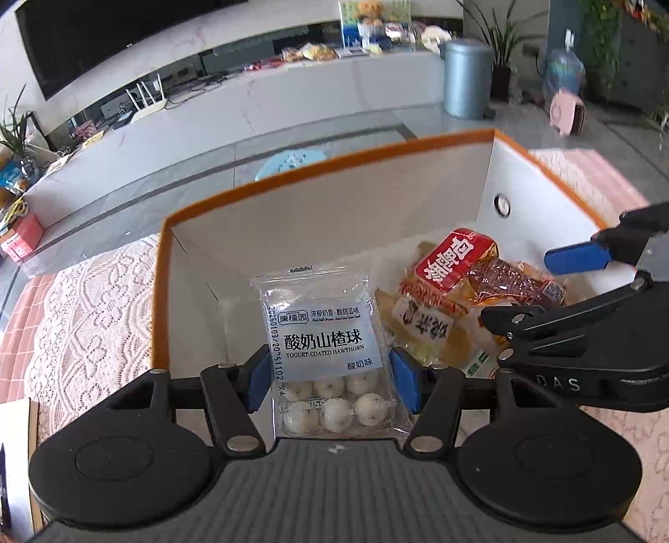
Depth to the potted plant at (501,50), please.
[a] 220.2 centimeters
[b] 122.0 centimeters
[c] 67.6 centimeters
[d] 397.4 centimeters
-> [b] 122.0 centimeters
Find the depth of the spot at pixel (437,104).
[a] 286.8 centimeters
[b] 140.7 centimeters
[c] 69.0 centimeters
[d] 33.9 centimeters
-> [b] 140.7 centimeters
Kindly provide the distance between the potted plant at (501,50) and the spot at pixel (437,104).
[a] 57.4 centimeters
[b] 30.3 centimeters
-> [a] 57.4 centimeters
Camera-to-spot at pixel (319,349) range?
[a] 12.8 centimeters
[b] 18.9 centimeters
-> [a] 12.8 centimeters
